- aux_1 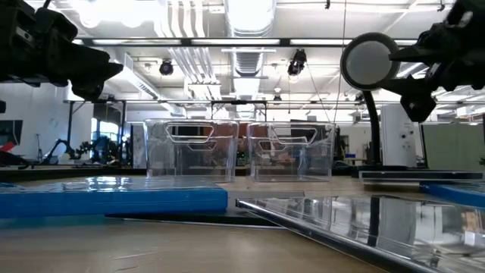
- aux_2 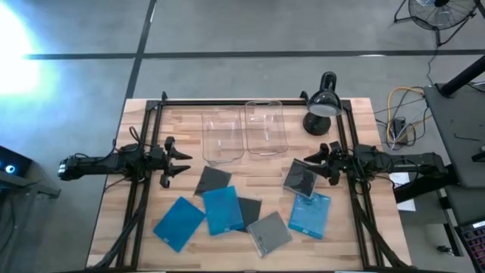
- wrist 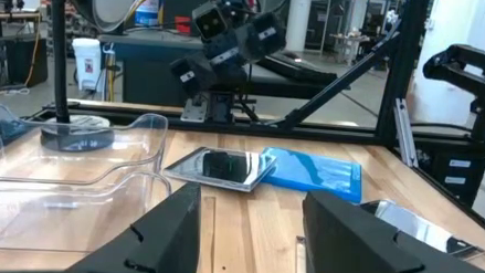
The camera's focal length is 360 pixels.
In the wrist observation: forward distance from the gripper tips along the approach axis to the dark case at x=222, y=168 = 35 cm
